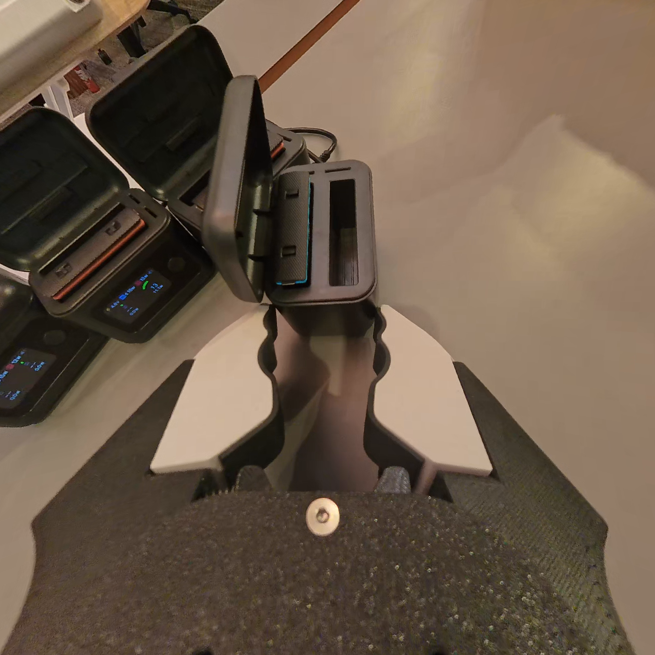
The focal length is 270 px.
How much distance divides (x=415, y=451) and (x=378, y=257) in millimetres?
131

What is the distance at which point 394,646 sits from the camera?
36mm

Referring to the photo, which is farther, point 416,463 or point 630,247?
point 630,247

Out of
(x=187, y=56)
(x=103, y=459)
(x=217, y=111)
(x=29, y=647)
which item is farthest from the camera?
(x=217, y=111)

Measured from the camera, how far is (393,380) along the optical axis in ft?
0.275

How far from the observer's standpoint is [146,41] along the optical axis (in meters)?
1.819

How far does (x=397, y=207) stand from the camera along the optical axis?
182mm

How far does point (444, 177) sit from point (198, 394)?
19.7 cm

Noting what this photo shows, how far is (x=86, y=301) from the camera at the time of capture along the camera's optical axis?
133 mm

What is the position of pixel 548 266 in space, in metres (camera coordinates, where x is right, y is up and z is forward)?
(0.121, 0.034, 0.150)

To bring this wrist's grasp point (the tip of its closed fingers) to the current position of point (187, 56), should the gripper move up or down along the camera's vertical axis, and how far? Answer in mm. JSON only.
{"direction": "up", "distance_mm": 119}

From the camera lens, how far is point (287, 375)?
0.503 ft

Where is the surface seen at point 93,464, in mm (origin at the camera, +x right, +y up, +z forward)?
(-51, -30, 60)

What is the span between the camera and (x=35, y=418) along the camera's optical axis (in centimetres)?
16.1

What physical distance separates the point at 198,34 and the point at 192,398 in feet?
0.545

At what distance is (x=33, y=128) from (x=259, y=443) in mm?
180

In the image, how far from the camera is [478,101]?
204mm

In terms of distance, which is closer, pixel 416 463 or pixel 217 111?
pixel 416 463

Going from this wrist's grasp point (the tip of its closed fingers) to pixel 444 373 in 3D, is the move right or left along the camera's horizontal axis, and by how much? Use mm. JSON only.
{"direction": "right", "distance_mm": 38}

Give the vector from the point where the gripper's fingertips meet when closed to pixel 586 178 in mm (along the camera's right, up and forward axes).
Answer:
(157, 80, 22)

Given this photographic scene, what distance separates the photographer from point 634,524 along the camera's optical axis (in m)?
0.107

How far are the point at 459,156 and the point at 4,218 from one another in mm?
265

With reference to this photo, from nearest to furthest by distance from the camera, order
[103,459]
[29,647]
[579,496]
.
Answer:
[29,647] → [103,459] → [579,496]

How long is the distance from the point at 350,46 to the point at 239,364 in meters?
0.325

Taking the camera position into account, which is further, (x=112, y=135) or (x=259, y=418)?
(x=112, y=135)

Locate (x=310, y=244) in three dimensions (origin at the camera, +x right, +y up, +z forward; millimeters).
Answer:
(-8, 36, 120)

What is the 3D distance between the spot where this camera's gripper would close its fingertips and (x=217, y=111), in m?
0.126
